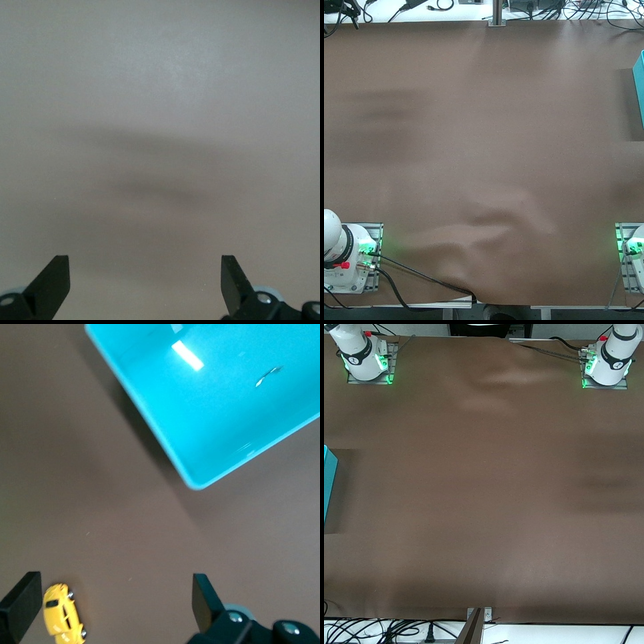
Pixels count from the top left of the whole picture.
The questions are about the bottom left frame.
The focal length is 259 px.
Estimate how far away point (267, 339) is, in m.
0.352
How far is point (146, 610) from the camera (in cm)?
41.2
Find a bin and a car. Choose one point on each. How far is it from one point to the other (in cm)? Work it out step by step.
Bin: pixel (221, 405), depth: about 36.8 cm
Car: pixel (63, 618), depth: about 40.5 cm
Offset in the image plane: about 40.2 cm
Depth offset = 40.5 - 36.8 = 3.7 cm
Straight-line distance = sqrt(offset in the image plane^2 + depth offset^2) = sqrt(40.2^2 + 3.7^2) = 40.4 cm
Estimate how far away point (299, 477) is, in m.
0.353
